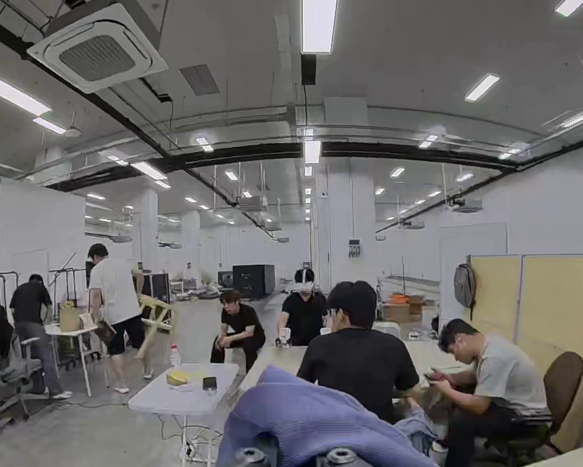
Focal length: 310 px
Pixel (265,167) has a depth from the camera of 312in.
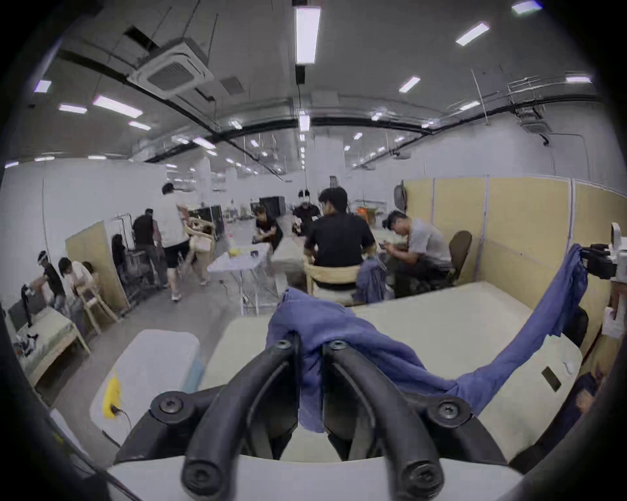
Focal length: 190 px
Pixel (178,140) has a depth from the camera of 192in.
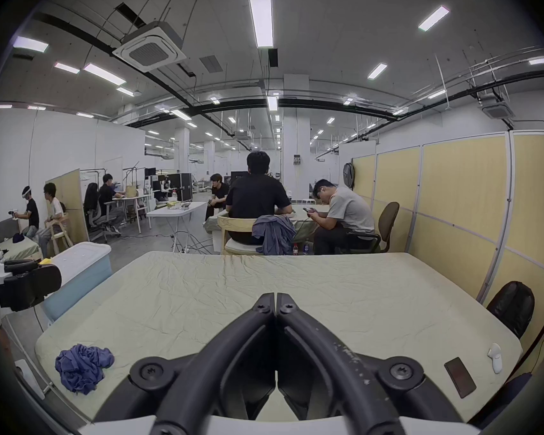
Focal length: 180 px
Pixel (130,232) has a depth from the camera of 122in.
